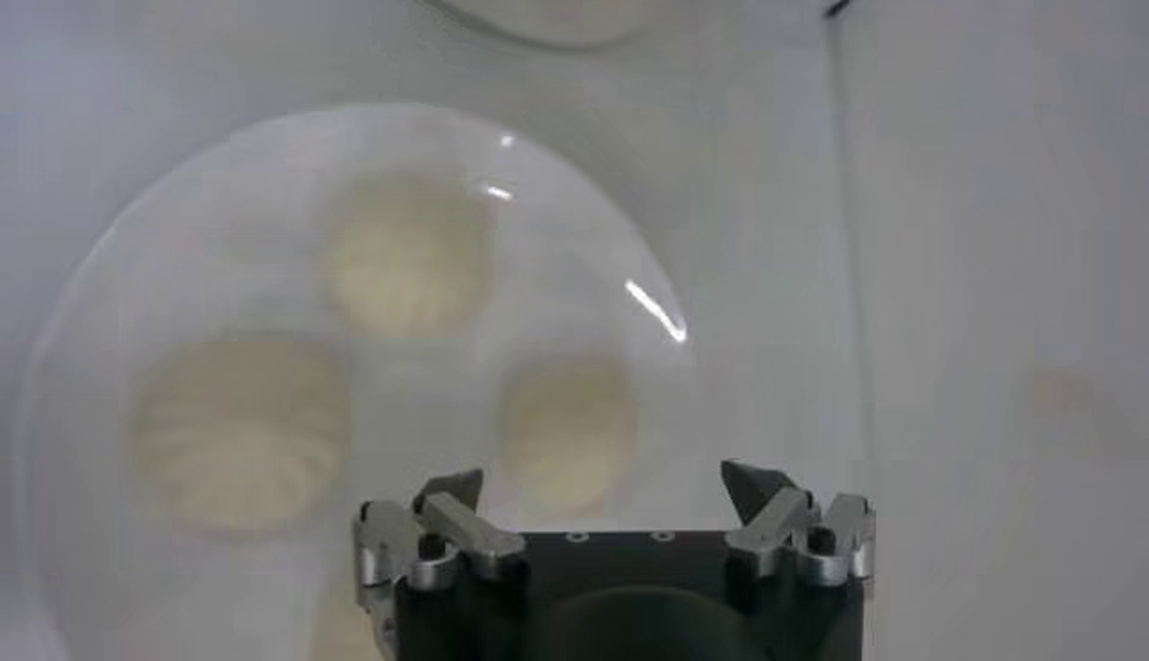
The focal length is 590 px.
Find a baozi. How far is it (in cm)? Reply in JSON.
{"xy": [570, 428], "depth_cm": 33.1}
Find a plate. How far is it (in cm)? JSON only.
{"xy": [200, 234], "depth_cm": 24.3}
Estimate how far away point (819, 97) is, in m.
0.486
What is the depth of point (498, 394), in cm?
31.4
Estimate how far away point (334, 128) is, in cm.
26.8
